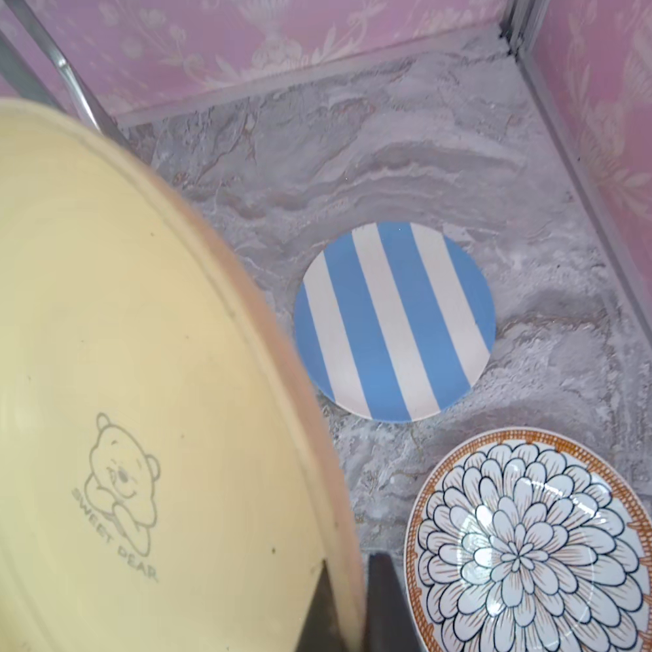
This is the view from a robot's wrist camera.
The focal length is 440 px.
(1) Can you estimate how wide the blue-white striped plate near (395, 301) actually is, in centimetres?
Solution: 20.3 centimetres
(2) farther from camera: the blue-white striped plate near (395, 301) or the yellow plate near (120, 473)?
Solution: the blue-white striped plate
